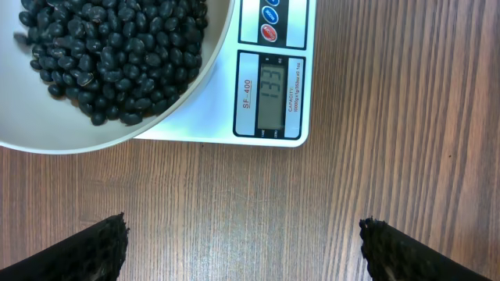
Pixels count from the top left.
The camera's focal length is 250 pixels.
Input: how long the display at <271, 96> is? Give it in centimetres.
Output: Around 5.1 centimetres long.
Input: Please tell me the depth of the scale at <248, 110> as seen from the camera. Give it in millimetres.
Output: The scale at <248, 110> sits about 200 millimetres away.
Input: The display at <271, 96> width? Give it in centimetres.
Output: Just about 2.0 centimetres.
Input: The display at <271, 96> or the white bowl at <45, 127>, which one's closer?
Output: The white bowl is in front.
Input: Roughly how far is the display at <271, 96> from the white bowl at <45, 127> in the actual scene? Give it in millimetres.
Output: They're about 149 millimetres apart.
